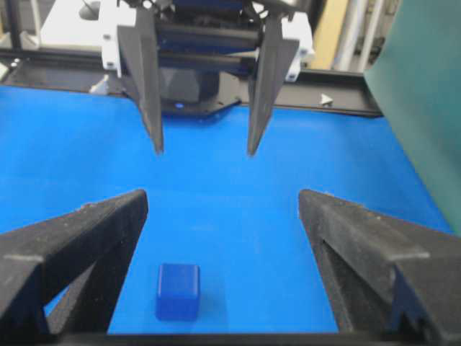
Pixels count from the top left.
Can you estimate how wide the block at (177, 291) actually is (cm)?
3.8 centimetres.

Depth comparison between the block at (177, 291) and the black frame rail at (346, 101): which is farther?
The black frame rail.

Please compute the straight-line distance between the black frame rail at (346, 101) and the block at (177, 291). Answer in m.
0.589 metres.

